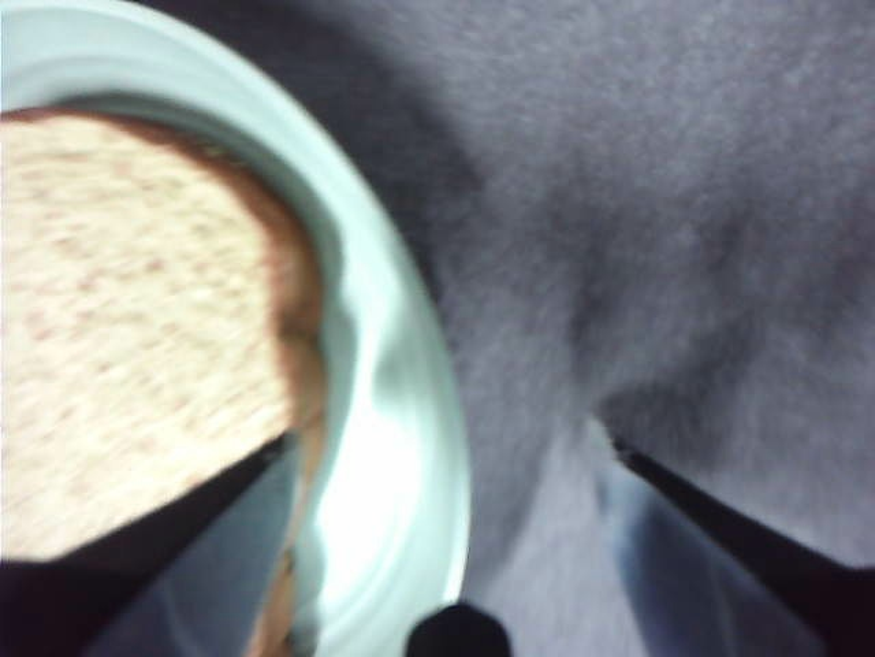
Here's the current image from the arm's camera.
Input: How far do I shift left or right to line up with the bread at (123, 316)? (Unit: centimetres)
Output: 7.8 cm left, roughly.
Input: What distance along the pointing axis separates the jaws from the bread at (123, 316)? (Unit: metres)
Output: Approx. 0.025 m.
